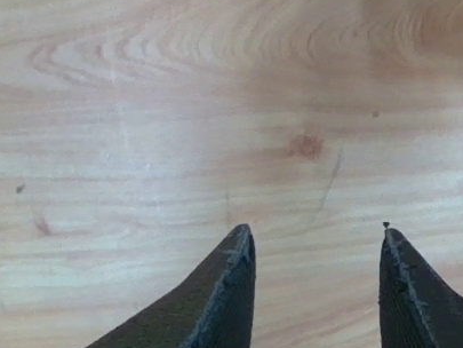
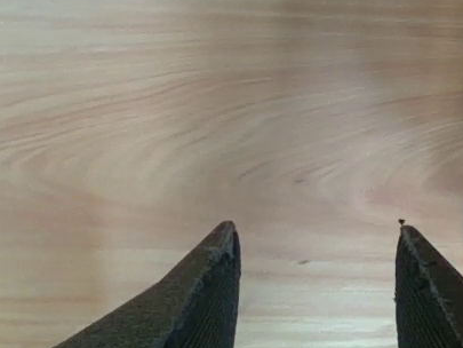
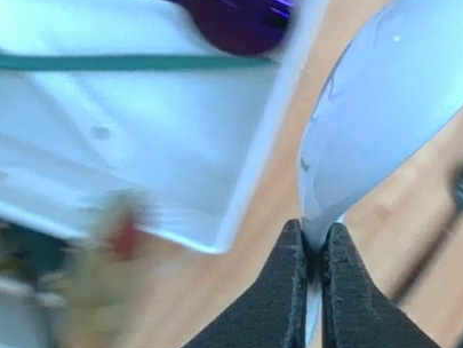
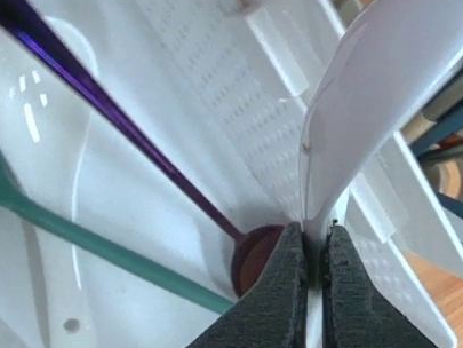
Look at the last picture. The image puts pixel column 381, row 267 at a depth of 0.27 metres.
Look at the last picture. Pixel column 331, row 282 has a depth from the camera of 0.11 metres.
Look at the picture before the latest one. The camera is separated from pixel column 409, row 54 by 0.12 metres.
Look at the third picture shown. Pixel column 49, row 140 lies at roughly 0.38 metres from the camera.
